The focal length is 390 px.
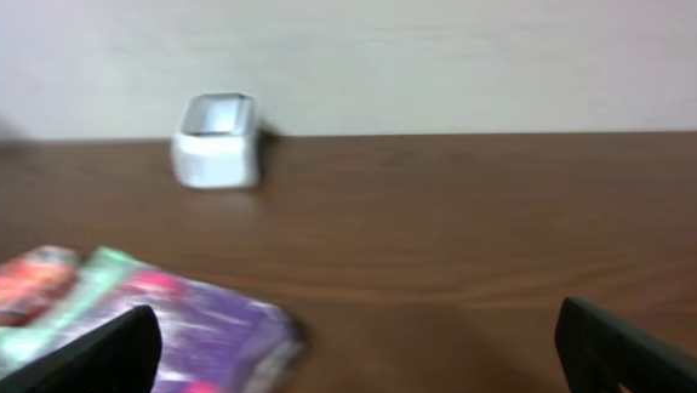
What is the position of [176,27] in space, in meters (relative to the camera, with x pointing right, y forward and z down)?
(-0.241, 0.550, -0.237)

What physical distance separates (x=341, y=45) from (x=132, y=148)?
14.17 inches

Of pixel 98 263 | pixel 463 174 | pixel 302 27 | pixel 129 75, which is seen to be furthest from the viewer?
pixel 129 75

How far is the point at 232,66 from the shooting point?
1.877 feet

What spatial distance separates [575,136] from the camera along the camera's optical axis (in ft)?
1.85

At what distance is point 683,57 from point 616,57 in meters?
0.09

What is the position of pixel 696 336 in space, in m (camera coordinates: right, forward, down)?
(0.244, 0.271, 0.098)

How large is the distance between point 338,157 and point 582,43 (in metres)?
0.36

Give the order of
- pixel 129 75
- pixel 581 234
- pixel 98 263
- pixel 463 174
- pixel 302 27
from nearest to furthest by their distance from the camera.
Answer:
pixel 98 263 < pixel 581 234 < pixel 463 174 < pixel 302 27 < pixel 129 75

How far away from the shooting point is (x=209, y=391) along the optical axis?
200 mm

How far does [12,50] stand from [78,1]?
145 millimetres

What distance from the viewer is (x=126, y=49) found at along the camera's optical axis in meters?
0.57

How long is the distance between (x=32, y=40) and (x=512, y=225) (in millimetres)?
707

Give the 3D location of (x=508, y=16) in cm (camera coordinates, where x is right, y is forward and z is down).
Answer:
(20.9, 50.8, -23.5)

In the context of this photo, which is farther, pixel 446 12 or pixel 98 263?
pixel 446 12

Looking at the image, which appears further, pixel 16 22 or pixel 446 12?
pixel 16 22

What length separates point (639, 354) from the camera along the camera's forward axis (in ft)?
0.22

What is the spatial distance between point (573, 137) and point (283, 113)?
0.43 m

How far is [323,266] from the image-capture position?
35.8cm

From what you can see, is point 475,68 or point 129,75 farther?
point 129,75

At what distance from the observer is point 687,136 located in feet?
1.78

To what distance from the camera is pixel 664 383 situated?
0.206 ft

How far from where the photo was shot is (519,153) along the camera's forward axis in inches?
20.74
